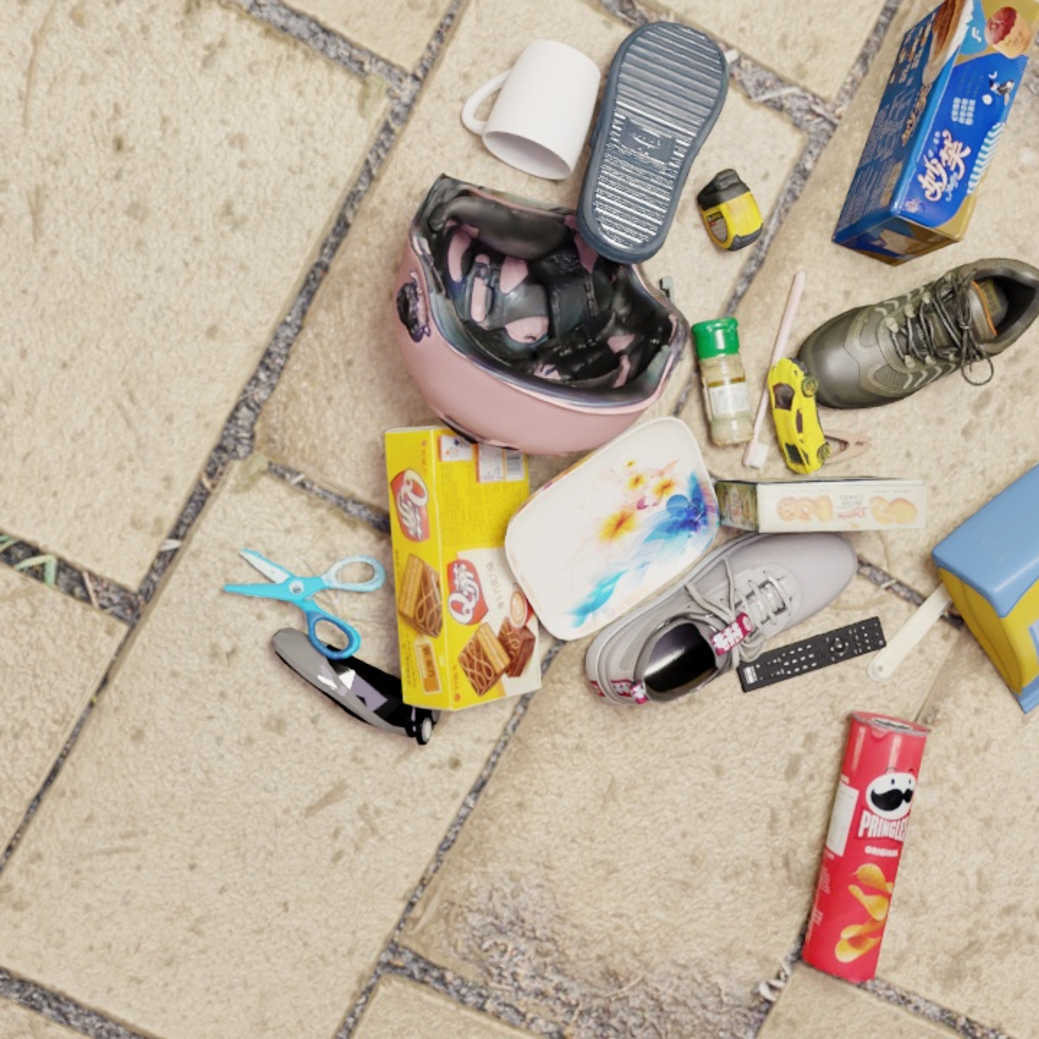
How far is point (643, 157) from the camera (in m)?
1.07
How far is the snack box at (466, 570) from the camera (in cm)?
110.4
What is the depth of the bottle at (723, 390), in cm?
116.7
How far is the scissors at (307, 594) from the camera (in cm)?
111.8
